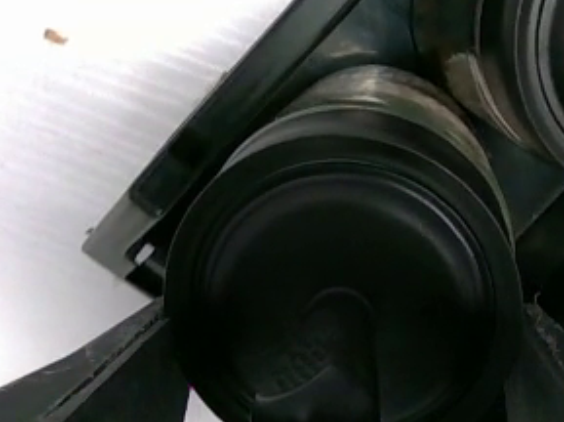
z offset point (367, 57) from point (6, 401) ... 5.3 inches.
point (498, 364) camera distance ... 4.8 inches.
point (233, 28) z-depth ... 9.4 inches.
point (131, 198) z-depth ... 7.1 inches.
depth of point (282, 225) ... 4.8 inches.
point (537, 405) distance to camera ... 4.4 inches.
